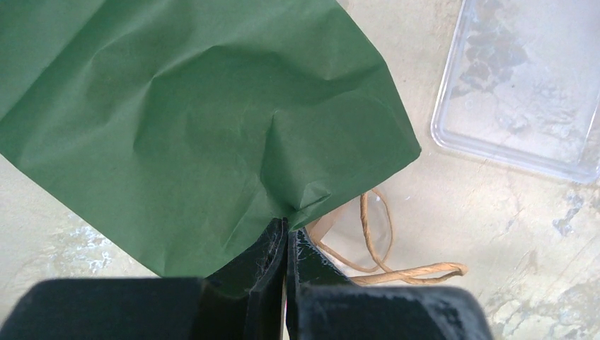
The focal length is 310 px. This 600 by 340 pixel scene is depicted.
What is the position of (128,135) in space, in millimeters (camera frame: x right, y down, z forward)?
(-141, -30, 243)

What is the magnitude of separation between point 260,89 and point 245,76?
1.7 cm

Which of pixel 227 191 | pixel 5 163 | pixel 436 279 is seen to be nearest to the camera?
pixel 227 191

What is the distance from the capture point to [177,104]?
0.250 m

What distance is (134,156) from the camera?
0.241 metres

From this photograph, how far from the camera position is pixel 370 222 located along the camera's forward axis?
360 millimetres

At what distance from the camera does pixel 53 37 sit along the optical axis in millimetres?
255

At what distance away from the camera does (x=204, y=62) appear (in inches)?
9.79

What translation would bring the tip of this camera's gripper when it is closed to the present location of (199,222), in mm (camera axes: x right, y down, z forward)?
(-71, 13, 79)

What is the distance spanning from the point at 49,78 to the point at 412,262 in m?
0.414

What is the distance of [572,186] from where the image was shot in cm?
39.9

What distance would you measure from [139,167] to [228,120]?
0.079m

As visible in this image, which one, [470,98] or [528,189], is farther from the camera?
[528,189]

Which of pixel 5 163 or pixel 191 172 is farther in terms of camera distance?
pixel 5 163

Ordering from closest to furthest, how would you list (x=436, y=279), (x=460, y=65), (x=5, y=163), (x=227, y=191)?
(x=227, y=191)
(x=5, y=163)
(x=460, y=65)
(x=436, y=279)

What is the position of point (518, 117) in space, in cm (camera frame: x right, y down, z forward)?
(26.4, -6.8, 37.2)

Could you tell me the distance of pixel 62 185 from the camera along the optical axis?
24.2 centimetres

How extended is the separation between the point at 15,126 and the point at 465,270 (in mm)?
486

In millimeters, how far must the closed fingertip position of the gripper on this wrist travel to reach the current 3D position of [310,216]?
23

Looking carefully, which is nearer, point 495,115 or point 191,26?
point 191,26

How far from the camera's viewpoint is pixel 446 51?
34.5cm

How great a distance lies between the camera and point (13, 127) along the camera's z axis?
0.246 metres

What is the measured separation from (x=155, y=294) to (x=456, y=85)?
0.392 metres

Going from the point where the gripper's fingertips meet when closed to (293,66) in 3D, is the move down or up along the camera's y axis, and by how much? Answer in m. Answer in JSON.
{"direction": "up", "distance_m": 0.108}

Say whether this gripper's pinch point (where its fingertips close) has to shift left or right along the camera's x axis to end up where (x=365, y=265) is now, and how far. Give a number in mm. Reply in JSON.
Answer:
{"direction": "right", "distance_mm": 81}

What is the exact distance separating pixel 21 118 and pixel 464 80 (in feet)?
1.436

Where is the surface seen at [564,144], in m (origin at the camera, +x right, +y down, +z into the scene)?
(0.336, -0.036, 0.388)
